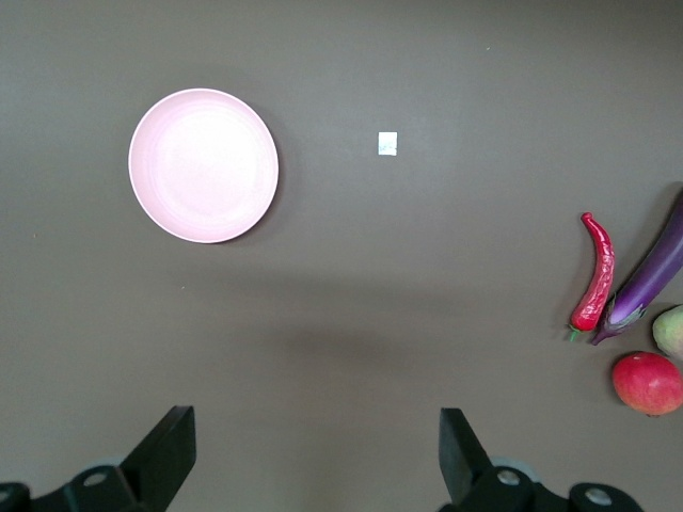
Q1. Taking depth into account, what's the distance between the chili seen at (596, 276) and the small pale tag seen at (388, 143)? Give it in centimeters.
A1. ~33.0 cm

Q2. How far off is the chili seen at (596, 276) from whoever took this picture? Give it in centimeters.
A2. ~55.1 cm

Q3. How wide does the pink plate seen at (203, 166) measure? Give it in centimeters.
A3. ~20.1 cm

